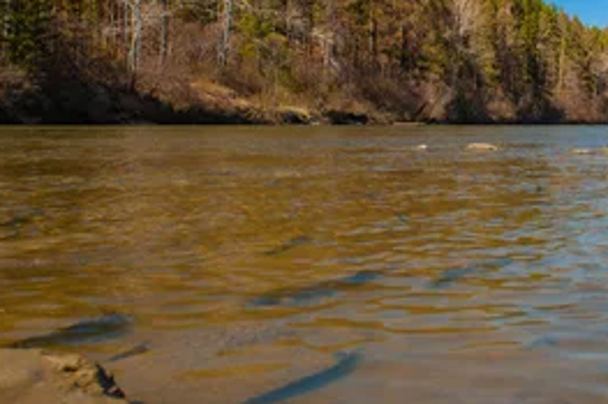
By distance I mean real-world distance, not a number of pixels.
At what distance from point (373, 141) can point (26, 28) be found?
2468cm

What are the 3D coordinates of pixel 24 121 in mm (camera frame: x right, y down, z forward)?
(-14093, -4448, 40938)

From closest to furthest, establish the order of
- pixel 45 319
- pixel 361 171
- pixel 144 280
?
1. pixel 45 319
2. pixel 144 280
3. pixel 361 171

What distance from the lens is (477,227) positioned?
888cm

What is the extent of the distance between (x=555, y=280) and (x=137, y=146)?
2021 cm

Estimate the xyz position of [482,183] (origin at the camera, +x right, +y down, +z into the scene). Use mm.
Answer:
(3606, -357, 14274)

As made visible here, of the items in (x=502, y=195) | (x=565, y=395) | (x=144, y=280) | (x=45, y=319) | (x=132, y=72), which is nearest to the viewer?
(x=565, y=395)

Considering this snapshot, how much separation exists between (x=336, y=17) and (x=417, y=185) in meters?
57.5

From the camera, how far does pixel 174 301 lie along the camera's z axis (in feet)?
18.7

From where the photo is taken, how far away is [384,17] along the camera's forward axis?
236ft

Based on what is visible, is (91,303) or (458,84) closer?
(91,303)

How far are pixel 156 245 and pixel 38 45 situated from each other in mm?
41054

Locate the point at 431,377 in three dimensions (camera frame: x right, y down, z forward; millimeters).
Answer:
(677, 910, 3837)

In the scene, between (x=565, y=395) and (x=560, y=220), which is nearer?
(x=565, y=395)

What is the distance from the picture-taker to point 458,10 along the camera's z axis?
248 feet

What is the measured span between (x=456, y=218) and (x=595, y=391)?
625 centimetres

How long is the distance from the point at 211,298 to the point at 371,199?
6.29 metres

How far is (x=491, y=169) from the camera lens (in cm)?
1767

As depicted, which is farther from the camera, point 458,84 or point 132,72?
point 458,84

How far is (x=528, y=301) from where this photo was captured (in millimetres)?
5279

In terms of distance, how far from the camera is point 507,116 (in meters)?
75.6

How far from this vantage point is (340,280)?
6211mm

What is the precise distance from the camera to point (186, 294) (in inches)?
231
